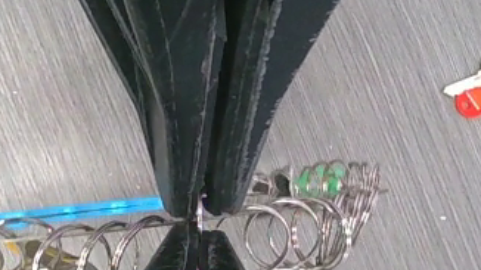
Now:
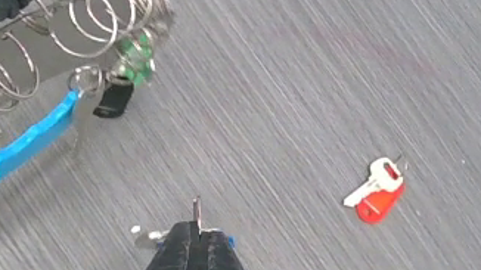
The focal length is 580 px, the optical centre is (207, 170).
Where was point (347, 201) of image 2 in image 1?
[448, 89]
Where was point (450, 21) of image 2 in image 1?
out of view
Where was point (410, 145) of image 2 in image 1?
out of view
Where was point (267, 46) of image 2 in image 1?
out of view
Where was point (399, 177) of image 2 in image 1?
out of view
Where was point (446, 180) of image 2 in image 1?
out of view
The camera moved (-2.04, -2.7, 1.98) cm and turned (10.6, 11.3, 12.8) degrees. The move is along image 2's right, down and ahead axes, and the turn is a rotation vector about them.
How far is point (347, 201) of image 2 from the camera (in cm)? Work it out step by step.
Match in image 1: (448, 89)
Lens distortion: small
Corrected for the turn = (448, 89) rotated by (-10.6, -11.3, -12.8) degrees = (310, 162)
Disparity in y = 162 − 201 = -39 px
Pixels from centre = 162 − 170 = -8 px
Depth = (focal length × move down − pixels from centre × move ahead) ÷ disparity = (580 × (-2.7) − (-8) × 1.98) ÷ (-39) = (-1566 − (-15.84)) ÷ (-39) = -1550.16 ÷ (-39) = 39.7 cm
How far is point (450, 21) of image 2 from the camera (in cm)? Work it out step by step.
Match in image 1: out of view, so can't triangulate
Depth by eye ≈ 47.5 cm
